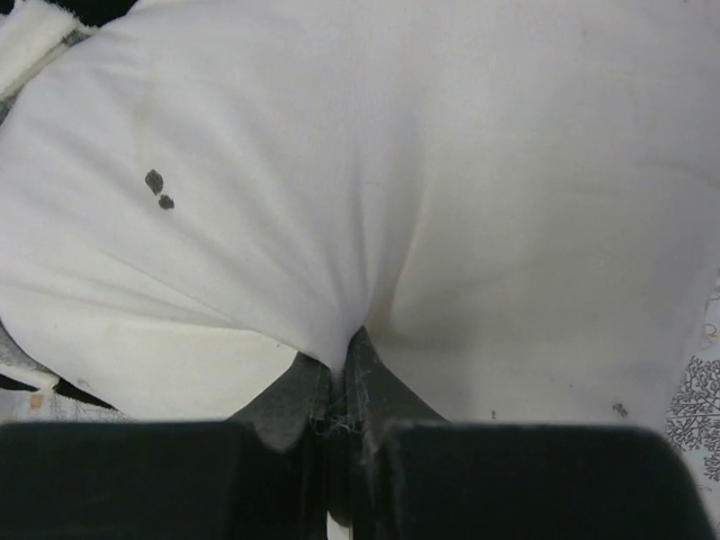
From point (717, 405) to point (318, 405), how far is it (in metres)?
0.262

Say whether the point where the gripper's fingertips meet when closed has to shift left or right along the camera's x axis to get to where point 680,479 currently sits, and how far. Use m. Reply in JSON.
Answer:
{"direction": "right", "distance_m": 0.027}

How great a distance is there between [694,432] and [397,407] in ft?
0.826

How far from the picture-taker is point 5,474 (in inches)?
1.21

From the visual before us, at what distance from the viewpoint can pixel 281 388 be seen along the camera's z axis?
0.304ft

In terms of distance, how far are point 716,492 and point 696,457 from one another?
18 millimetres

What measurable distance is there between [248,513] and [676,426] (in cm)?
29.6

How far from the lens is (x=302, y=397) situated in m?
0.088

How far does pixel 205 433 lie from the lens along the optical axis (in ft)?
0.110

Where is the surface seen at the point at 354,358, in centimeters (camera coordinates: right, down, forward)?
(-0.1, 2.0, 11.1)

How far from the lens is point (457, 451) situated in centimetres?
3.3

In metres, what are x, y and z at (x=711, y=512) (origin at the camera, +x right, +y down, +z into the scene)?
(0.179, 0.124, 0.250)

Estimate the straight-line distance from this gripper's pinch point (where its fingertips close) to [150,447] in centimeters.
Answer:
11.7

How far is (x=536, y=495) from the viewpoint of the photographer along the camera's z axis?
0.101 feet

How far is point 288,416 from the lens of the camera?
0.079 metres

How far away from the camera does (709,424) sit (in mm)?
257

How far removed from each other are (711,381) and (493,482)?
0.957ft

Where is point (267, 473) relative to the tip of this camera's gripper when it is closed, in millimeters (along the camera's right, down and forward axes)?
(-2, -3, -109)

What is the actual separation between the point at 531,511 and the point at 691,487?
0.037 ft

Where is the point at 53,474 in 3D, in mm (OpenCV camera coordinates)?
(-20, 13, 31)

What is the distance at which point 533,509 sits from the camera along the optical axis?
0.030 metres
